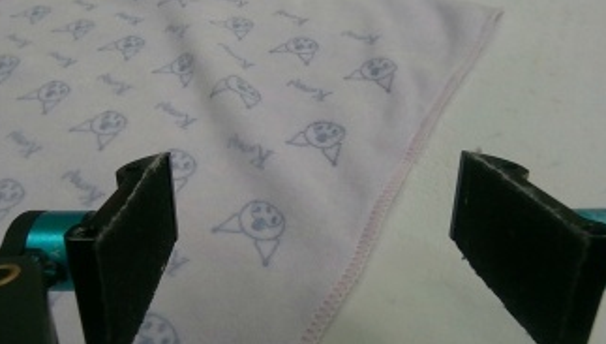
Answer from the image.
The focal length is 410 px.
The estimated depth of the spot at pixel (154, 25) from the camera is 28.0 cm.
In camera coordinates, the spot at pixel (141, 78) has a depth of 23.7 cm.
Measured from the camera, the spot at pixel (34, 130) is 20.7 cm away.
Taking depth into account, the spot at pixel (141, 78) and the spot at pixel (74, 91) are 4.0 cm apart.
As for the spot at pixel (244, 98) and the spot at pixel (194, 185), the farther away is the spot at pixel (244, 98).
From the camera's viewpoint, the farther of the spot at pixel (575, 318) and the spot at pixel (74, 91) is the spot at pixel (74, 91).
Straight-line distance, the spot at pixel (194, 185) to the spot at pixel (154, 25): 15.9 cm.
